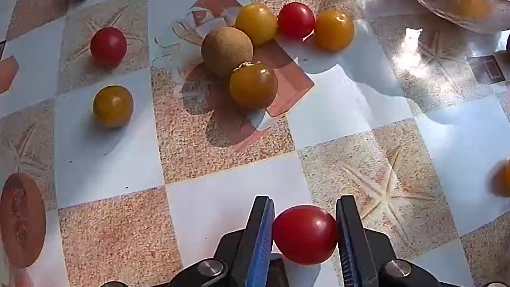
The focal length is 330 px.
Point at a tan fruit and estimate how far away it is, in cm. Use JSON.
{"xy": [226, 46], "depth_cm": 14.8}
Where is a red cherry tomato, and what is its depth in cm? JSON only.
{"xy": [303, 231], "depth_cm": 11.1}
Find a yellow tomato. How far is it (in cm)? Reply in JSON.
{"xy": [256, 20], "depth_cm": 15.9}
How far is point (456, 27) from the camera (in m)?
0.195
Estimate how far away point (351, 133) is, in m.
0.159
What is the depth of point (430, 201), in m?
0.149
